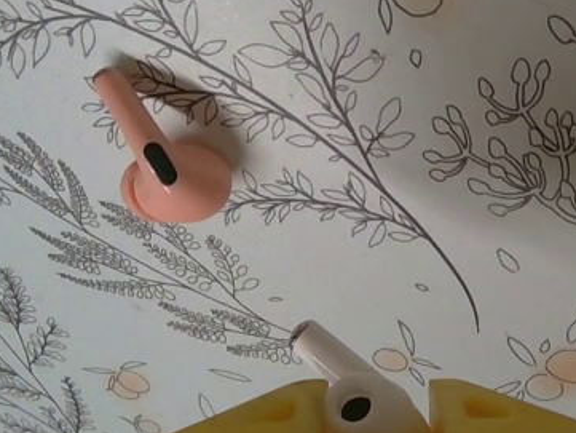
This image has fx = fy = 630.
Query: Which has the larger depth value, pixel (489, 112) or the earbud located at (364, 429)?
Result: My answer is pixel (489, 112).
Query: In the actual world, pixel (489, 112) is how far from the earbud located at (364, 429)?
Result: Close to 5.8 cm.
Query: Pixel (241, 13) and pixel (5, 272): which is further from the camera?
Result: My answer is pixel (5, 272).
Query: At what distance from the camera does pixel (13, 401) appear?
Result: I'd estimate 20.1 cm.
Query: Any idea how far pixel (5, 272) is from pixel (126, 352)?
Result: Around 3.6 cm.
